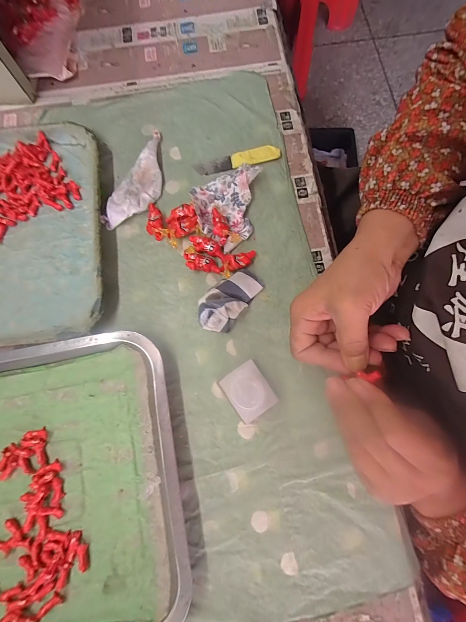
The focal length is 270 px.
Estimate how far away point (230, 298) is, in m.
0.277
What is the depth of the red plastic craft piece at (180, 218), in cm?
31.4
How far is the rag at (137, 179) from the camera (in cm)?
32.5
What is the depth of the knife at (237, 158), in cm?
33.4
